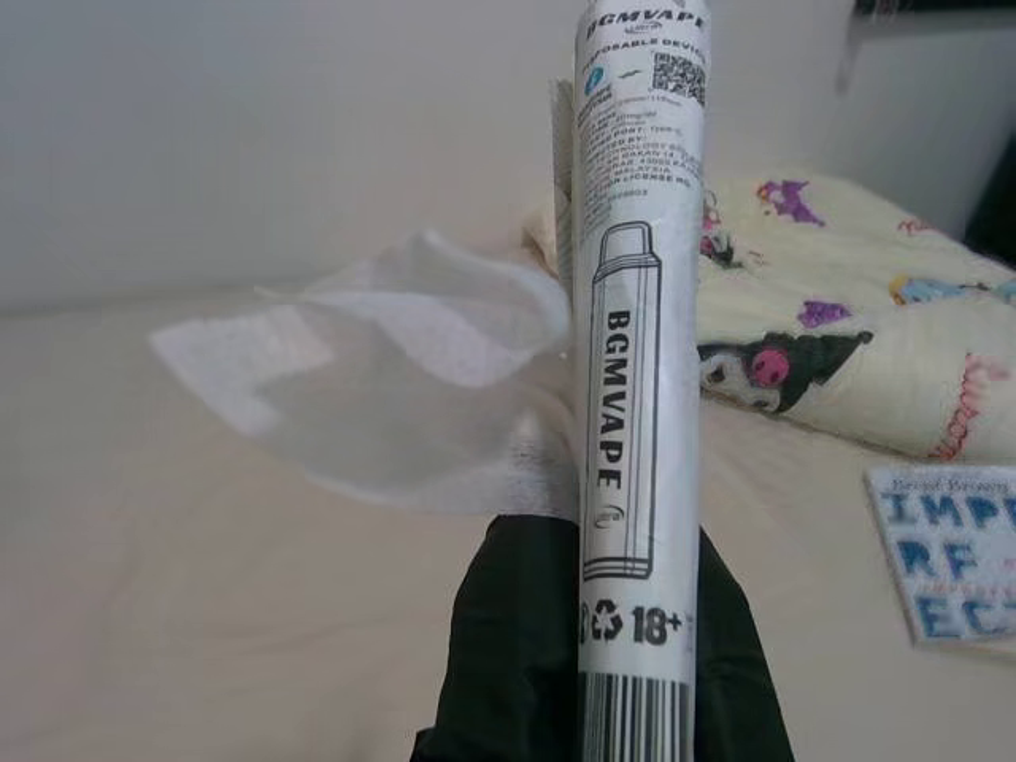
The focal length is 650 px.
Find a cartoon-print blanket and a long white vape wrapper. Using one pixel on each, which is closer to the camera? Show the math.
Cartoon-print blanket: pixel (851, 324), depth ≈ 69.8 cm
Long white vape wrapper: pixel (640, 51), depth ≈ 9.9 cm
Depths: 9.9 < 69.8
Closer: long white vape wrapper
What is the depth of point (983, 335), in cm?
69.5
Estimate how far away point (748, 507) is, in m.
0.62
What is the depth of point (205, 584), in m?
0.54
